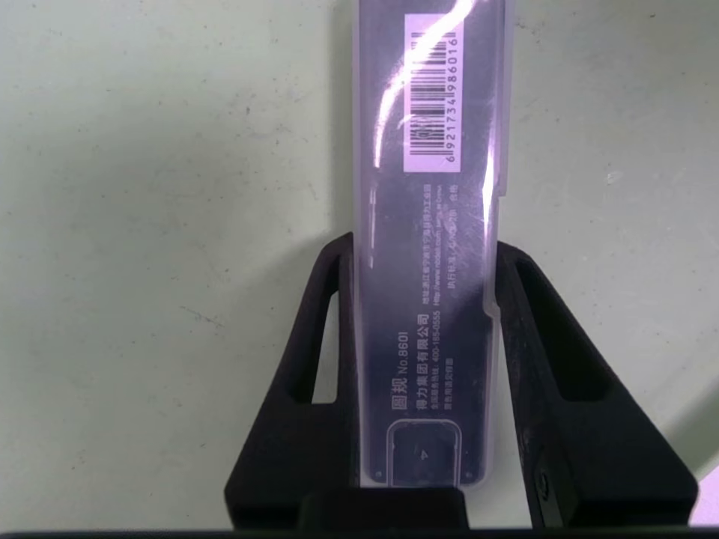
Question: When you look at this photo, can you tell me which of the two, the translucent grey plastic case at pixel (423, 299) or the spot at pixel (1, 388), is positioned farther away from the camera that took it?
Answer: spot at pixel (1, 388)

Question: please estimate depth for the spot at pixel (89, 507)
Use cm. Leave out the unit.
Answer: 15.2

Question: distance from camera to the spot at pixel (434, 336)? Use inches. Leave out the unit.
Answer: 4.4

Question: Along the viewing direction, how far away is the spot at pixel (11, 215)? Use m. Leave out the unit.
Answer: 0.138

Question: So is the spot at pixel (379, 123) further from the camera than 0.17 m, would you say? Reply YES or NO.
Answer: NO

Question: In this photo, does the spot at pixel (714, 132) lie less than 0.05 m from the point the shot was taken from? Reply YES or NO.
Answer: NO

